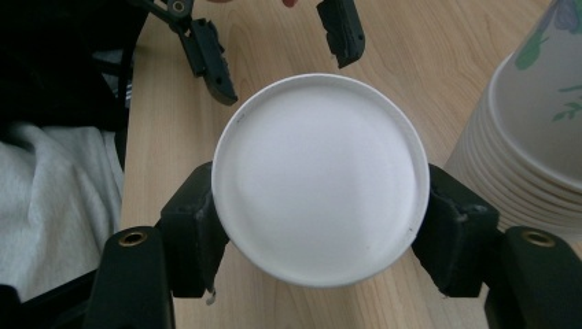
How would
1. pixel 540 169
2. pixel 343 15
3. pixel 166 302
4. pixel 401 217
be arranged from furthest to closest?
pixel 343 15 > pixel 540 169 > pixel 401 217 > pixel 166 302

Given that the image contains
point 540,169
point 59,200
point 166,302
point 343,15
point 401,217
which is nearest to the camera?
point 166,302

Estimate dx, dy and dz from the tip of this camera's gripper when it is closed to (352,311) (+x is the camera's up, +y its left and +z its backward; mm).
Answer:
(-83, -29, -68)

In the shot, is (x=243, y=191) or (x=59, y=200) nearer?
(x=243, y=191)

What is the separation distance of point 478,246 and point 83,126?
16.20 inches

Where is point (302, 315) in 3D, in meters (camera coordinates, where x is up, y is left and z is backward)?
(-0.095, -0.008, -0.186)

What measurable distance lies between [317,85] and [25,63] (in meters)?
0.376

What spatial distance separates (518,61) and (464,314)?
139mm

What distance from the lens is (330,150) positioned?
0.080m

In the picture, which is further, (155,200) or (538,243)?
(155,200)

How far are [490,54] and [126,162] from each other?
331 millimetres

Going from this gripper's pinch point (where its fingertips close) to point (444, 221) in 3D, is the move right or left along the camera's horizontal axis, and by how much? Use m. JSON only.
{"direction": "right", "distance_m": 0.030}

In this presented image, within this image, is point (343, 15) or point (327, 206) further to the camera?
point (343, 15)

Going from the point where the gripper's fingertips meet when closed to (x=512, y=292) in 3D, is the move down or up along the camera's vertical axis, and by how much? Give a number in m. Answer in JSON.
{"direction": "down", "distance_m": 0.020}

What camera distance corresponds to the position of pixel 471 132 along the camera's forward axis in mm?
132

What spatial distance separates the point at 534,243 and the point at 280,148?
0.061m

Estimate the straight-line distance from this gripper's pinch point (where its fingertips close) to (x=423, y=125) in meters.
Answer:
0.152

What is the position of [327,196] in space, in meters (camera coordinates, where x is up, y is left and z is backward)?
(-0.009, -0.010, -0.078)

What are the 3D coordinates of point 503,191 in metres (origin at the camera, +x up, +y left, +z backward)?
(-0.011, -0.087, -0.121)

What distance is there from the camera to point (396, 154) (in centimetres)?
7.9

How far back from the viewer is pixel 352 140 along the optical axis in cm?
8.0

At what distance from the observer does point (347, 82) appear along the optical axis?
0.263 feet

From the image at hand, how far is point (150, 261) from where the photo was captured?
0.198 feet

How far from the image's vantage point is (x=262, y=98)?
0.081 m

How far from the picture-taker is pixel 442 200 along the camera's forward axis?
0.246ft

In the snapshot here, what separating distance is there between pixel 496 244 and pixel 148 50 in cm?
38.6

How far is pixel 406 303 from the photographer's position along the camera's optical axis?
0.176 m
